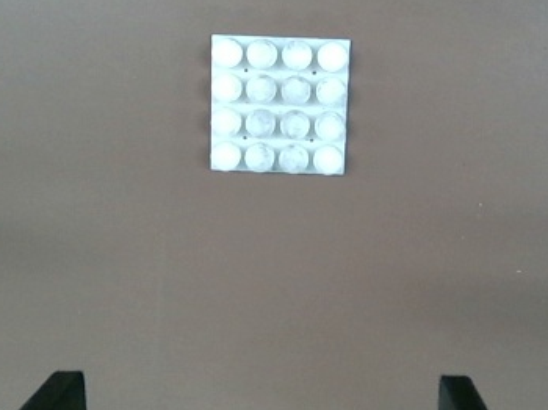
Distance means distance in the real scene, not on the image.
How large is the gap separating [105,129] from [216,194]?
12.4 centimetres

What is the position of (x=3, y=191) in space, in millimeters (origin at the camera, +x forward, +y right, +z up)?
(611, -265, 14)

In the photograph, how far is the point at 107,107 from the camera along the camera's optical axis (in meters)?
0.583

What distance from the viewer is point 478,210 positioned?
1.910ft

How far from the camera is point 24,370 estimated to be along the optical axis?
0.657 m

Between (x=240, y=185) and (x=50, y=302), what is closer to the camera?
(x=240, y=185)

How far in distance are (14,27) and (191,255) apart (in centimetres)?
27.4

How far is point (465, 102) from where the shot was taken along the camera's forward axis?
55.8cm

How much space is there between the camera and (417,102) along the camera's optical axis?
0.561 m

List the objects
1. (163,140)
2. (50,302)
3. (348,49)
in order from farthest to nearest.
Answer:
(50,302) → (163,140) → (348,49)

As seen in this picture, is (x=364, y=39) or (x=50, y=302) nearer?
(x=364, y=39)

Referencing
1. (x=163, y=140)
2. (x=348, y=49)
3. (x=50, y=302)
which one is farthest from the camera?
(x=50, y=302)

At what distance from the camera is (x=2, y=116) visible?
23.32 inches

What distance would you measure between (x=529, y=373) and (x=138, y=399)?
0.408m

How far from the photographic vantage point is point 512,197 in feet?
1.892

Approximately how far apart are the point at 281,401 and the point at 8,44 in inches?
17.55

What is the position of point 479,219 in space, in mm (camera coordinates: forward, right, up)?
(584, 202, -14)

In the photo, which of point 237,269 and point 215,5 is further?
point 237,269

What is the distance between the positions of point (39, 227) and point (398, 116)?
370 mm

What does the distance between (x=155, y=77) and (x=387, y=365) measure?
1.214 ft

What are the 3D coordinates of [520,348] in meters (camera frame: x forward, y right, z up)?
(0.614, 0.252, -0.146)

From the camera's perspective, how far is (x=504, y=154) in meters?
0.567

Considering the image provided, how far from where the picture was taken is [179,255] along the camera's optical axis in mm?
615
